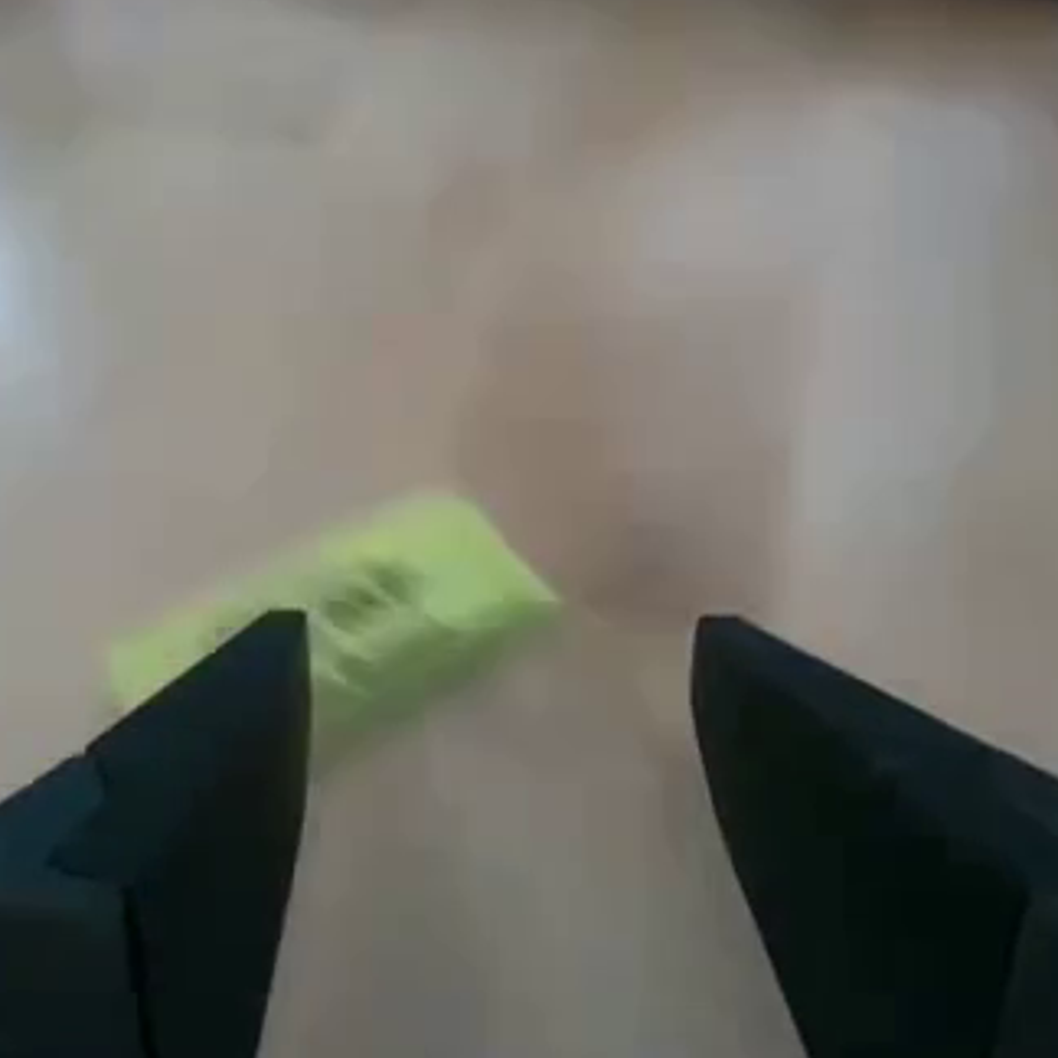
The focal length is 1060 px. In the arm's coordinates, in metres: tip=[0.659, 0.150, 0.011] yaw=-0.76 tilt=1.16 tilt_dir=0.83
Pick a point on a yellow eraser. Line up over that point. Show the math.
Yellow eraser: pixel (337, 615)
Where the gripper would land: (522, 695)
Gap right in the image ≈ -0.020 m
Gap up in the image ≈ 0.008 m
Image right, in the arm's axes = (cos(yaw), sin(yaw)) = (cos(-0.76), sin(-0.76)) = (0.725, -0.689)
Image up, in the arm's axes = (-sin(yaw), cos(yaw)) = (0.689, 0.725)
Move = gap right · image right + gap up · image up = -0.020 · (0.725, -0.689) + 0.008 · (0.689, 0.725) = (-0.009, 0.020) m
New position = tip + move = (0.659, 0.150) + (-0.009, 0.020) = (0.650, 0.170) m
Distance to move = √((-0.009)² + 0.020²) = 0.022 m
Lined up already (within 0.02 m)? 0.022 ≥ 0.02, so no
